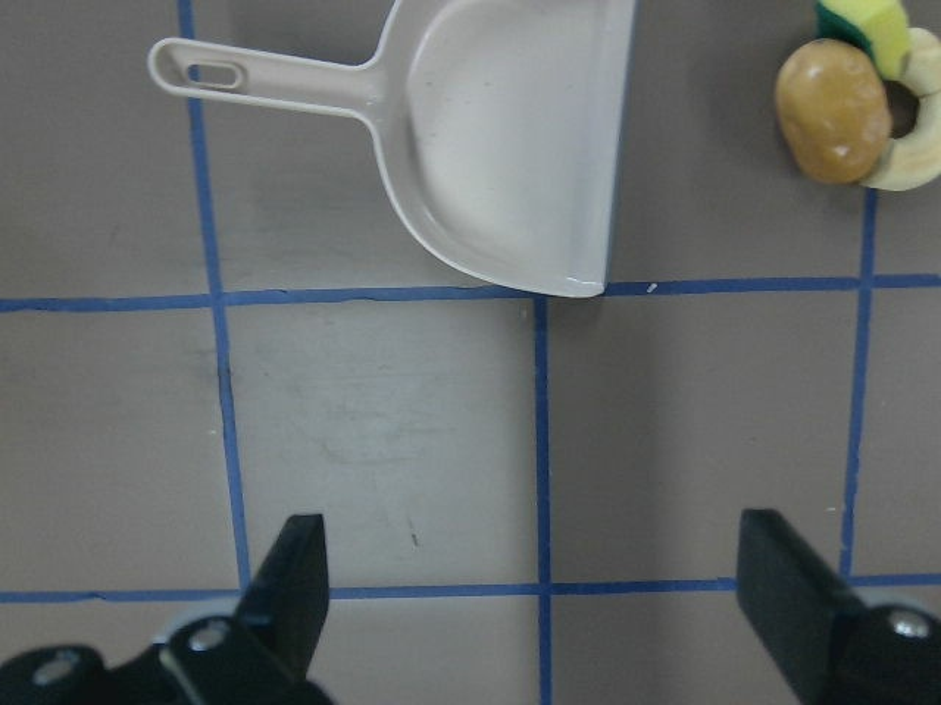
Needed: the hand-frame displacement taking the fingertips to the dustpan handle. (in centimetres)
15.4 to the left / 14.6 up / 27.8 forward
